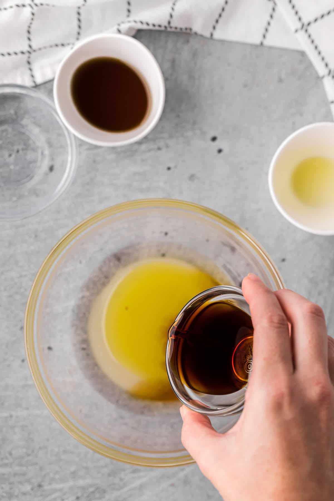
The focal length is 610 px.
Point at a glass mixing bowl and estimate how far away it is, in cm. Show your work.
Location: (72, 308)
Opposite edges: (76, 438), (171, 200)
Size in pixels = sqrt((171 - 76)^2 + (438 - 200)^2) = 256 px
True size ≈ 18.9 cm
Depth = focal length * true size / size in pixels = 610 * 18.9 / 256 = 45.0 cm
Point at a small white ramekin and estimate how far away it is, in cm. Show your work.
Location: (127, 56)
Opposite edges: (76, 135), (139, 42)
Size in pixels = sqrt((139 - 76)^2 + (135 - 42)^2) = 112 px
True size ≈ 8.2 cm
Depth = focal length * true size / size in pixels = 610 * 8.2 / 112 = 44.7 cm
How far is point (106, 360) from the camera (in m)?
0.457
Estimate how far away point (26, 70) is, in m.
0.463
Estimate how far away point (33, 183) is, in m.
0.490
